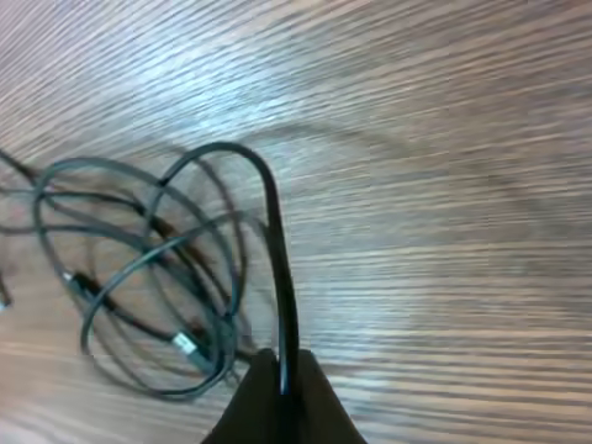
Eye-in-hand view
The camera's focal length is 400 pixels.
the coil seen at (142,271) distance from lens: 22.6 centimeters.
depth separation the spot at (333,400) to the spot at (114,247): 16.2 centimeters.
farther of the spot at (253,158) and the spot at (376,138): The spot at (253,158).
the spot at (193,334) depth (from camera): 22.4 centimeters.
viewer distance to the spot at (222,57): 15.6 centimeters.
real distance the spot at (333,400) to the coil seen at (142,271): 18.4 centimeters.
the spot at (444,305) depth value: 14.9 centimeters.
